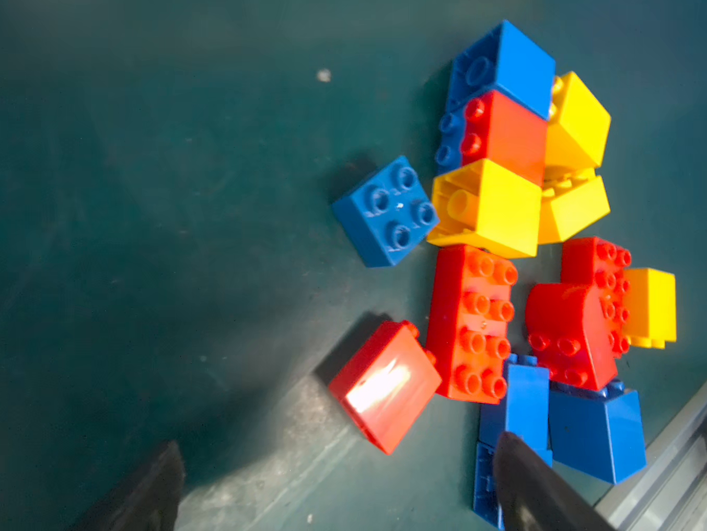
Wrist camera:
If a gradient fades the image to black at its bottom edge, which of the red lego located at [473, 312] or the blue lego located at [385, 213] would be dimmed more?
A) the blue lego
B) the red lego
Answer: B
Would shifting the gripper slightly rightward, as seen by the camera, bring it nearer to the yellow lego located at [486, 202]?
A) yes
B) no
Answer: A
In the camera image, with column numbers increasing rightward, does the yellow lego located at [486, 202] have a larger or smaller column number than the gripper?
A) smaller
B) larger
Answer: B
